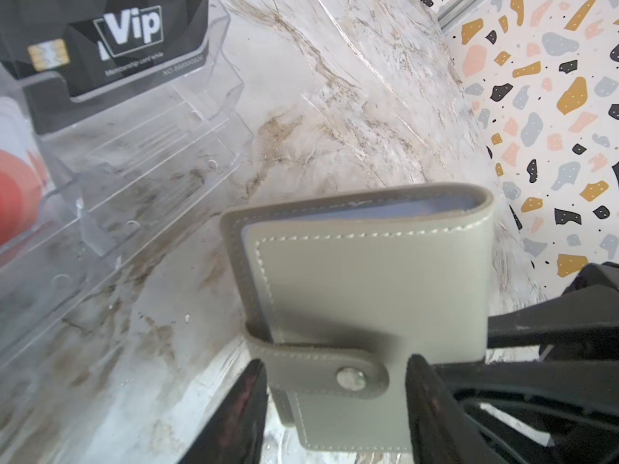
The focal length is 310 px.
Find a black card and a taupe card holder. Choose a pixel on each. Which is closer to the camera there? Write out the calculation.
Black card: pixel (92, 11), depth ~ 11.0 cm
Taupe card holder: pixel (364, 273), depth ~ 8.9 cm
Comparison: 8.9 < 11.0
Answer: taupe card holder
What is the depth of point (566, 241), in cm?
60.5
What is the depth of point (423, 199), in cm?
8.7
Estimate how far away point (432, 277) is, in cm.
8.8
